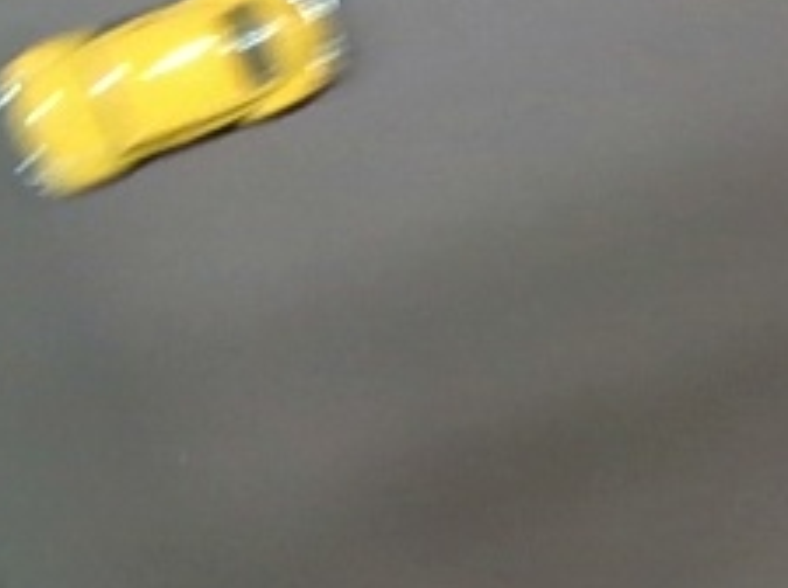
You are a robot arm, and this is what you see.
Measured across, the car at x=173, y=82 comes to 4.6cm.
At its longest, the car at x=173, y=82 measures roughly 12.4cm.
